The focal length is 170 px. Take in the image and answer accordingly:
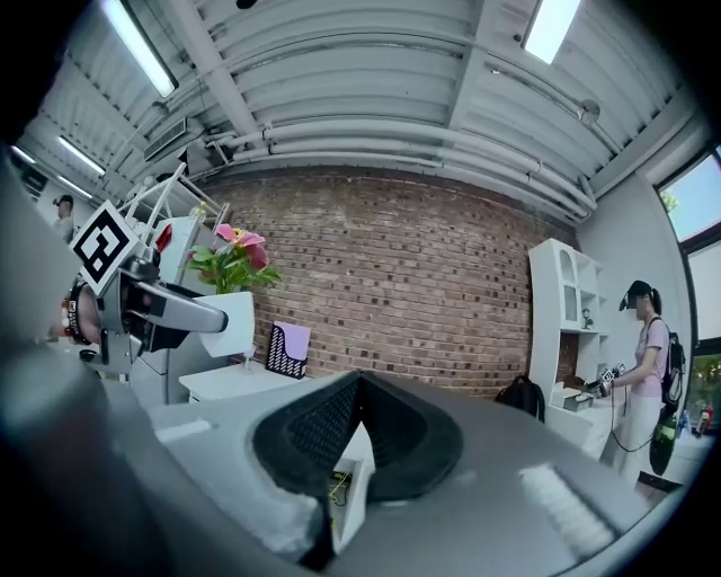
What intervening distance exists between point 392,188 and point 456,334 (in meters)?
1.249

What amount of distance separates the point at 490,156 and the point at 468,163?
23.2 cm

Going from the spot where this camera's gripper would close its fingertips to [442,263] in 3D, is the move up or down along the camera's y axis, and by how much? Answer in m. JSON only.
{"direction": "up", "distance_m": 0.228}

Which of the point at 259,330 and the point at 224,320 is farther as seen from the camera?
the point at 259,330

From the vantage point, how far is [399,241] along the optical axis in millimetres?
1207

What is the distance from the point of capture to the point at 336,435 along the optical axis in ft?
0.251

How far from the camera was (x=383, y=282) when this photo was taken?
114.6cm

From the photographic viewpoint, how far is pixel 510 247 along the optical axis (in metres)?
1.167

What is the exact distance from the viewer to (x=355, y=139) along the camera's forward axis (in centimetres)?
114.3

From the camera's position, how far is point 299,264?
120.6 centimetres

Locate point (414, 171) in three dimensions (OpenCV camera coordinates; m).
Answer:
(0.491, -1.070, 1.368)

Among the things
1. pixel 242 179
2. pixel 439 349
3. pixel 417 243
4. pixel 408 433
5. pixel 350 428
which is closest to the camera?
pixel 408 433

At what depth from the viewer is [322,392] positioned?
79 mm

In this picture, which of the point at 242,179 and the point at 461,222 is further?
the point at 242,179

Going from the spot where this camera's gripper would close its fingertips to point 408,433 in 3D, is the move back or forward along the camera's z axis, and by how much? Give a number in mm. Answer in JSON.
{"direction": "back", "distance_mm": 44}

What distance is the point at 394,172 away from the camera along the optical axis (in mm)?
1370

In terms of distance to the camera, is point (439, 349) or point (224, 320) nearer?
point (224, 320)

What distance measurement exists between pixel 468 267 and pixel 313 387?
1.357m

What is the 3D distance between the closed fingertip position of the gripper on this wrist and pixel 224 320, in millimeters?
140

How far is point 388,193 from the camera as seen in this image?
131.3 centimetres

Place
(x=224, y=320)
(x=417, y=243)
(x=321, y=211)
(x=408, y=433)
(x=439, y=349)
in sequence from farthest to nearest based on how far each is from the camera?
(x=321, y=211), (x=417, y=243), (x=439, y=349), (x=224, y=320), (x=408, y=433)

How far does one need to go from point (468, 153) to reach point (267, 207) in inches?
70.36

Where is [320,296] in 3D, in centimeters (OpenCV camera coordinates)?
(-27.6, 6.6, 114.5)

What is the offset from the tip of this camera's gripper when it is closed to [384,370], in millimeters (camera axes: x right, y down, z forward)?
(159, 478, 917)

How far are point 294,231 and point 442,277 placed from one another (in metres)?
1.169

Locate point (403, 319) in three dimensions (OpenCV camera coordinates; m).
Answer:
(0.281, 0.211, 1.088)

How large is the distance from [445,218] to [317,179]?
46.14 inches
